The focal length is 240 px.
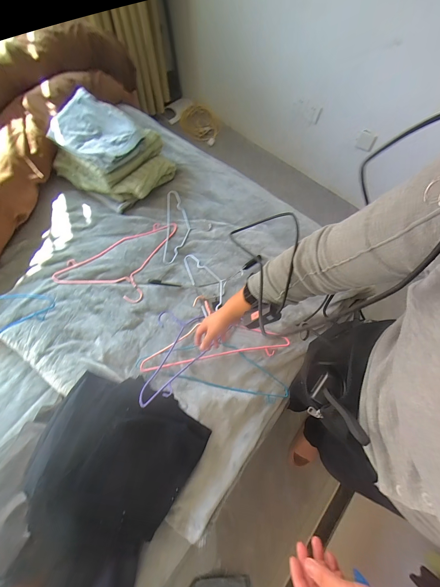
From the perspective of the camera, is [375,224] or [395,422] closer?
[375,224]

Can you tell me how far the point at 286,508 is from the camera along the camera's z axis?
3.903ft

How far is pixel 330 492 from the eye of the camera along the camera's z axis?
3.258 ft

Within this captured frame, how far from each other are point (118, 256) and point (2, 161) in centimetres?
43.6

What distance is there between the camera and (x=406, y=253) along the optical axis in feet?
0.731

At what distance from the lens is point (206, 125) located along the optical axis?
65.92 inches

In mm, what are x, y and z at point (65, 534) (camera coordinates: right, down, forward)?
(-340, 530, 533)

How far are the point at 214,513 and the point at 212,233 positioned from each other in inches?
32.43

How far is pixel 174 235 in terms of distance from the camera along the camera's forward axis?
86.3cm

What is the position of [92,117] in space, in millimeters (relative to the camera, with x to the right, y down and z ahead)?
(-432, -597, 819)

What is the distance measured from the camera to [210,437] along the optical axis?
2.179 feet

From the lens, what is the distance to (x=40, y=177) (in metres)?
0.844

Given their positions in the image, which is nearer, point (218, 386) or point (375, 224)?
point (375, 224)

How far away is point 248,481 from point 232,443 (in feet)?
2.637

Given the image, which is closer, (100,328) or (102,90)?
(100,328)

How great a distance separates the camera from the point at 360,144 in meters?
1.318

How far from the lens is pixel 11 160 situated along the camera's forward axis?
747 mm

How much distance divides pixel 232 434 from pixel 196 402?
0.135 m

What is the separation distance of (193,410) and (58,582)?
43.4cm

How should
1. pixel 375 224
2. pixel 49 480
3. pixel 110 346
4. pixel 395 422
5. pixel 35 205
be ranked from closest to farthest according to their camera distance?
1. pixel 375 224
2. pixel 395 422
3. pixel 49 480
4. pixel 110 346
5. pixel 35 205

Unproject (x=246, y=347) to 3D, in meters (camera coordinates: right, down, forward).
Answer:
(0.079, 0.159, 0.717)

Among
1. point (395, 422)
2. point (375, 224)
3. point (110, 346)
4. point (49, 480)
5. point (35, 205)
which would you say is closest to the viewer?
point (375, 224)

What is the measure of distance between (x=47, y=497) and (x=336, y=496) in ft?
3.383
